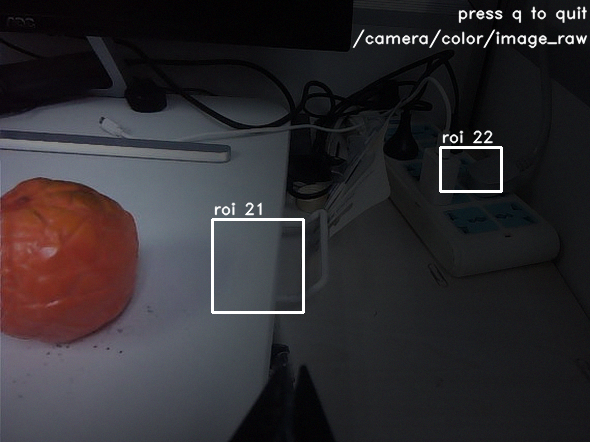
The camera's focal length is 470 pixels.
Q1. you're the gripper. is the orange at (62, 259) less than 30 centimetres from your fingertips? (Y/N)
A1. Y

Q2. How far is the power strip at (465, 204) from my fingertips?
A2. The power strip at (465, 204) lies roughly 34.0 centimetres from the fingertips.

